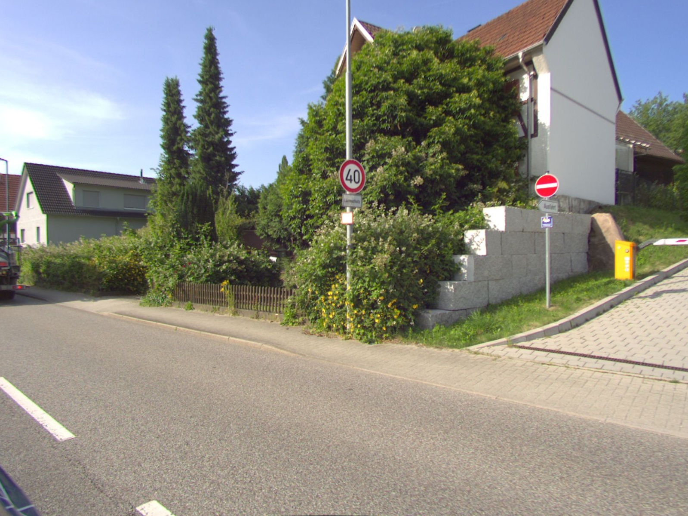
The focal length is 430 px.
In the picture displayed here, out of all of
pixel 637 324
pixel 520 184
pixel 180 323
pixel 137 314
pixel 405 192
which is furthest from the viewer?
pixel 520 184

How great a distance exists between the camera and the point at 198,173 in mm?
29394

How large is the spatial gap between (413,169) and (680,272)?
22.9ft

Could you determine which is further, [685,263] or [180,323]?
[685,263]

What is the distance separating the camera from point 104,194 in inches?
1395

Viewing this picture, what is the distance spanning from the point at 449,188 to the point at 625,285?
14.5 ft

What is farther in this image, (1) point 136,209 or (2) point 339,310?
(1) point 136,209

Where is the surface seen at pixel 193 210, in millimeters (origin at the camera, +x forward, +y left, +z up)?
(20145, 7157, 2204)

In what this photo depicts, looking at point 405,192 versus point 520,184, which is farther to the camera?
point 520,184

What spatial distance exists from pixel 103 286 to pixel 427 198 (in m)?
13.4

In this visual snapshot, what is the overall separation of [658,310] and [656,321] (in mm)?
801

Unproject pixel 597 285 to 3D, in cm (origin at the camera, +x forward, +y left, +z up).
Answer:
(930, -538, -57)

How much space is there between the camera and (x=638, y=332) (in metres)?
6.78

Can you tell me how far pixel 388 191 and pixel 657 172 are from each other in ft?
83.0

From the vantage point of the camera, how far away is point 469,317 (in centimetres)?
818

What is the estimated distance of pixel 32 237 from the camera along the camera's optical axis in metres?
34.4

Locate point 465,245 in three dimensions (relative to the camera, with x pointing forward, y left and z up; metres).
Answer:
(9.01, -2.54, 0.25)

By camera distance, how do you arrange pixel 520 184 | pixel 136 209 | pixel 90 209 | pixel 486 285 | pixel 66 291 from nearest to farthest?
pixel 486 285, pixel 520 184, pixel 66 291, pixel 90 209, pixel 136 209

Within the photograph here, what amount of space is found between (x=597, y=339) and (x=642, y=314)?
1.82 metres

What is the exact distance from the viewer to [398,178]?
10.4 metres

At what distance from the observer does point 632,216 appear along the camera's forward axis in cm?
1407

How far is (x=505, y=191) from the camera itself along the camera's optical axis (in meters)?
12.0

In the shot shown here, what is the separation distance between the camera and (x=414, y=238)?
8291mm
